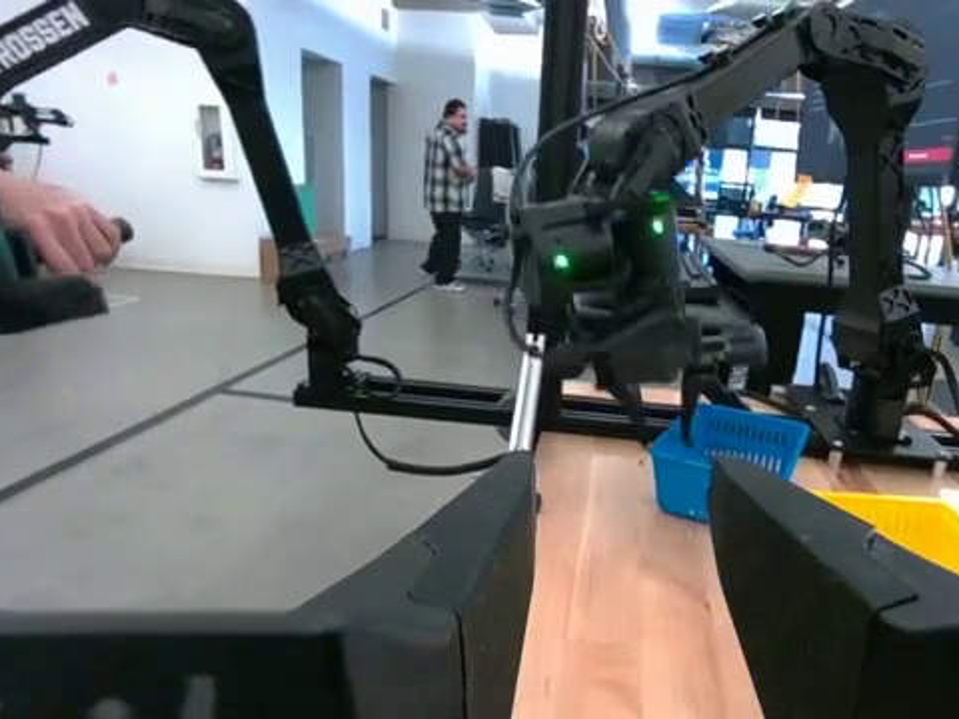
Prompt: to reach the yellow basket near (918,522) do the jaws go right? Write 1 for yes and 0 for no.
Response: 1

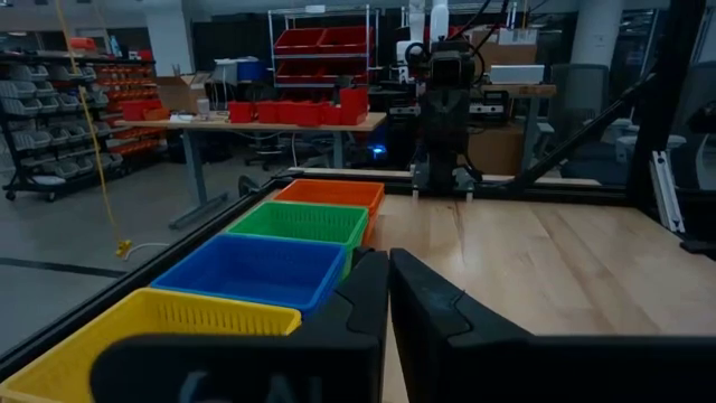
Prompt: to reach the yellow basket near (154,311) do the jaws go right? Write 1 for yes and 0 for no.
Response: 0

